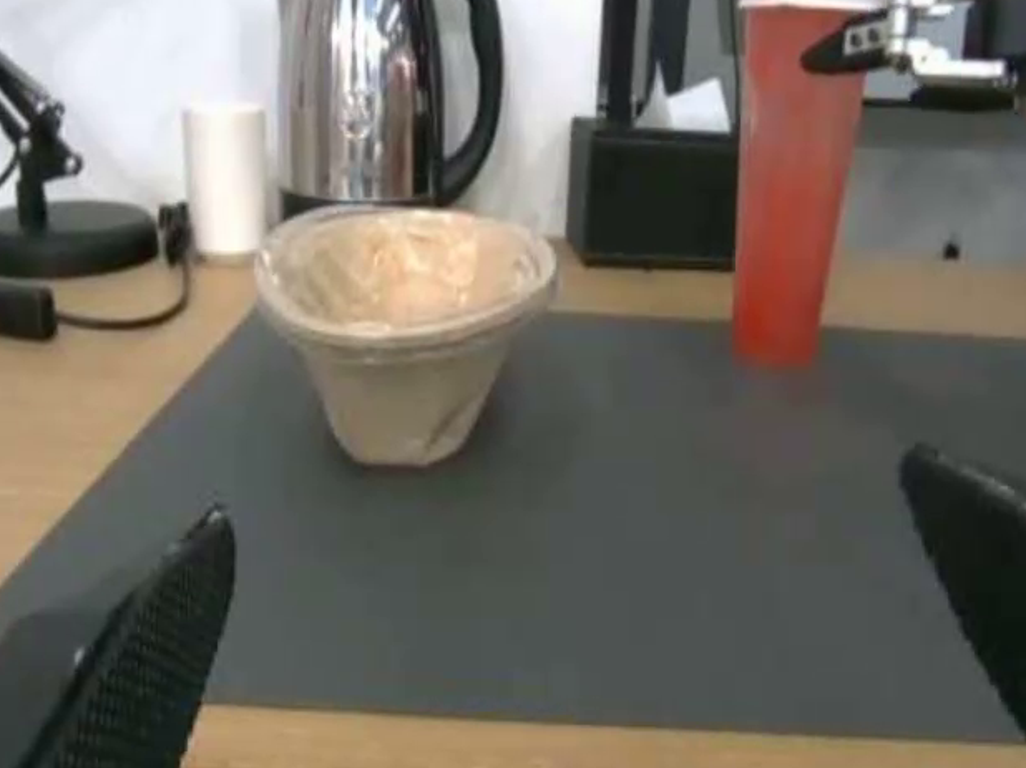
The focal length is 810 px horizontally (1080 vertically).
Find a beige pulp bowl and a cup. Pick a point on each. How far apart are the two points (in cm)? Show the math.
Beige pulp bowl: at (394, 297), depth ≈ 49.0 cm
Cup: at (797, 118), depth ≈ 48.8 cm
Difference across the image ≈ 25.8 cm
Depth difference = 49.0 − 48.8 = 0.2 cm
Distance = √(difference across the image² + depth difference²) = √(25.8² + 0.2²) = 25.8 cm
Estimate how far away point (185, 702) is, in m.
0.103
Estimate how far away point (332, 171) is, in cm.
71.9
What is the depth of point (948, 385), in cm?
52.2
